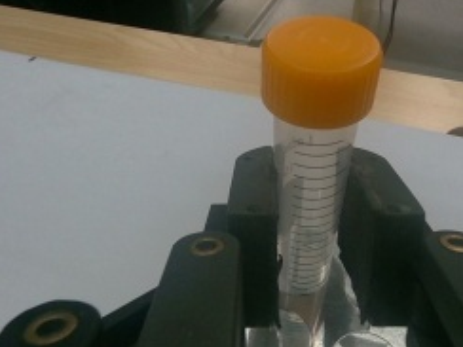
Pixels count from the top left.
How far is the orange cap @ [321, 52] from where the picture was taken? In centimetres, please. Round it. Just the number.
6

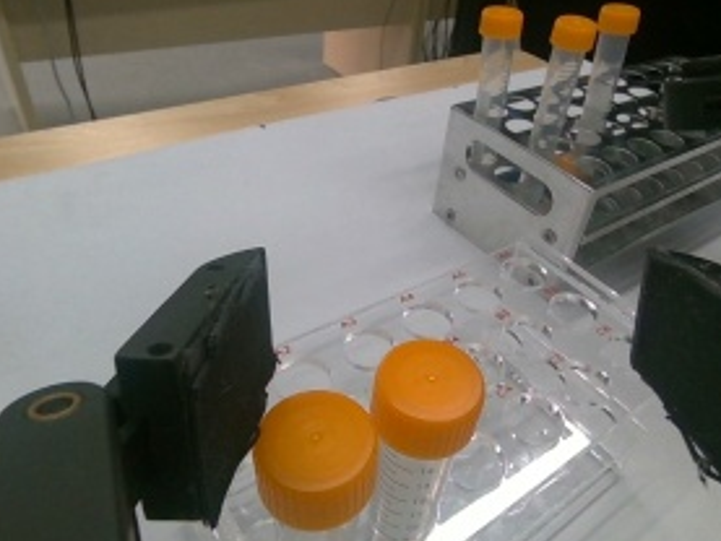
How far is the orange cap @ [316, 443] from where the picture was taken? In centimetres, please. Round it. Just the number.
9

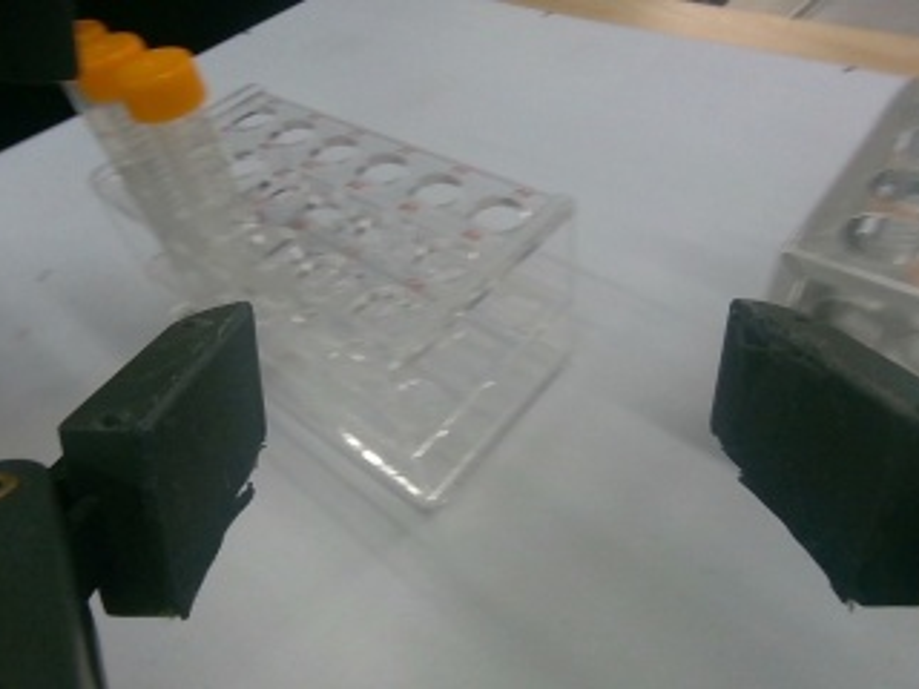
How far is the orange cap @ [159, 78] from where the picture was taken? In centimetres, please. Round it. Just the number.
15

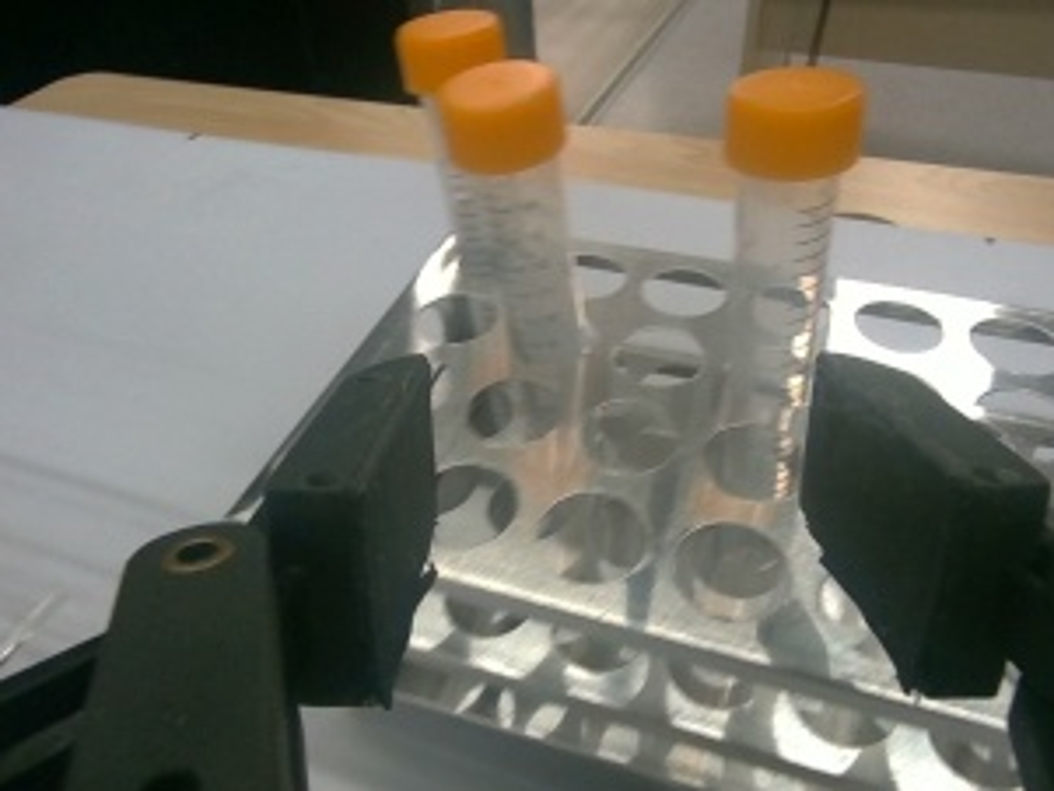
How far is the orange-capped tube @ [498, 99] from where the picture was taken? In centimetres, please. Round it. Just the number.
12

